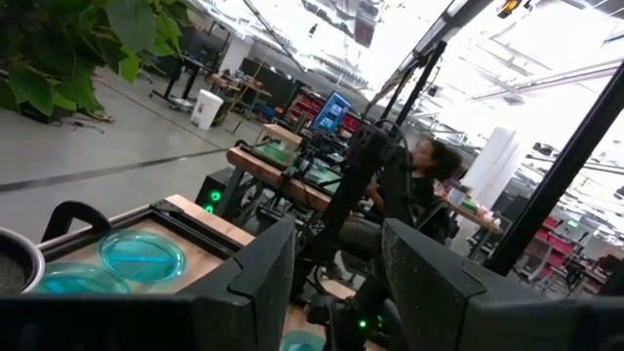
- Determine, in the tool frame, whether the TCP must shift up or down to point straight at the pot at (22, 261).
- Shift down.
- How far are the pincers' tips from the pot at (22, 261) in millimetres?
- Looks like 375 mm.
